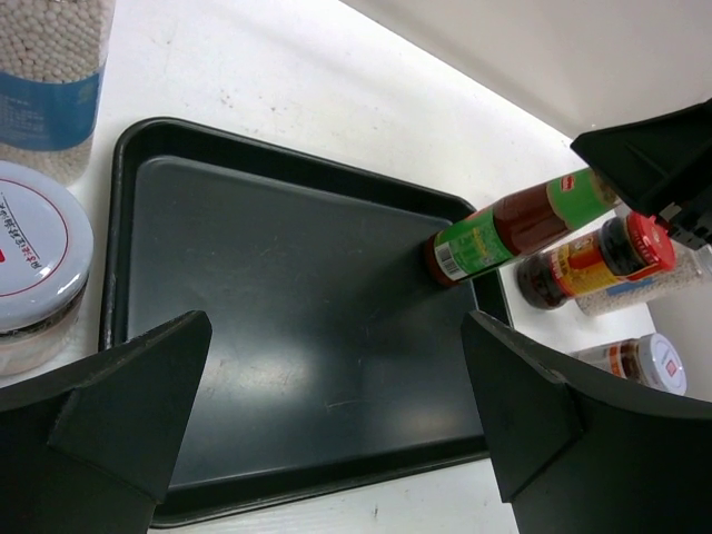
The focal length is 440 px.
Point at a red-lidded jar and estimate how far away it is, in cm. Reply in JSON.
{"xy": [631, 249], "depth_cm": 38.8}
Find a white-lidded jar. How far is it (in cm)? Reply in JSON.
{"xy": [46, 228], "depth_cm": 15.5}
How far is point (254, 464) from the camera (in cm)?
25.6
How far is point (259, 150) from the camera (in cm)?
31.9
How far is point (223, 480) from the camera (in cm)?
24.4
